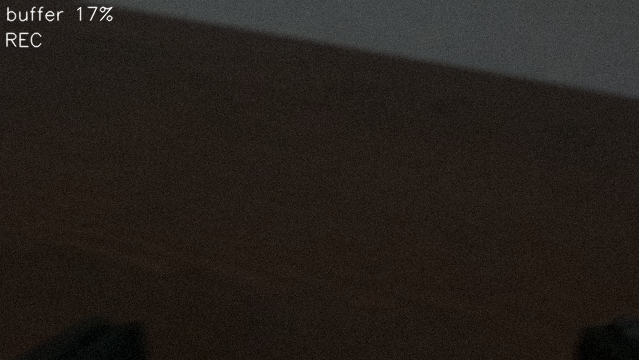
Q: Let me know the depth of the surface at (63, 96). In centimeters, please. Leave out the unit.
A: 47.4
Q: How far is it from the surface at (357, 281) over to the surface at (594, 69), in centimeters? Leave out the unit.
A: 39.8
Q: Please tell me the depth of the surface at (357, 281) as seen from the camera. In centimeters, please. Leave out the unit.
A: 34.1
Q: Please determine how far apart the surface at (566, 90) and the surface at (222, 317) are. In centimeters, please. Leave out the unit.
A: 44.3
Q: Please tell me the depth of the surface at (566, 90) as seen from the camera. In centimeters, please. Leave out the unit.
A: 58.7
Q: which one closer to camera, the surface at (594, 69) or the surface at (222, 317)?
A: surface at (222, 317)
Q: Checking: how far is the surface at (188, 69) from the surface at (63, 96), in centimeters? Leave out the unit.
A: 10.9
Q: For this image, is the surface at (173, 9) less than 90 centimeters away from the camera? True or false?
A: true
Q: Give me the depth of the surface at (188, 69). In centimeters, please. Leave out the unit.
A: 53.5
